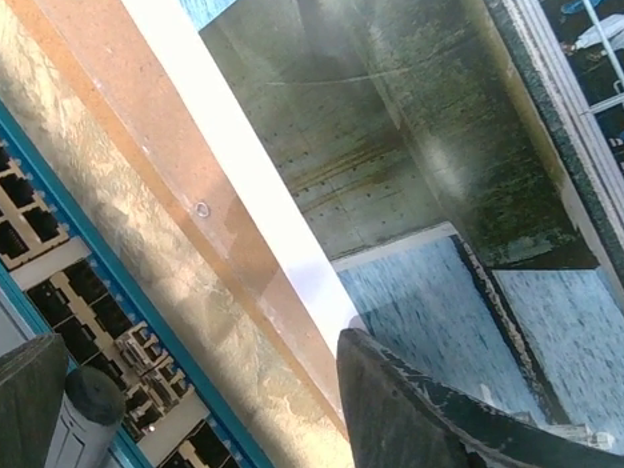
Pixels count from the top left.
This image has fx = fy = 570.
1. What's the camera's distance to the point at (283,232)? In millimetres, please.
151 millimetres
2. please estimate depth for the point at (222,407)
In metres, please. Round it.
0.19 metres
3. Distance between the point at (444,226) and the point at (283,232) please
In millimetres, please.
43 millimetres
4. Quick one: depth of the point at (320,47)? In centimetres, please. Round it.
12 centimetres
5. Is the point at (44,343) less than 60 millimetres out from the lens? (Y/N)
N
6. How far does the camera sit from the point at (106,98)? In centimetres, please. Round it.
16 centimetres
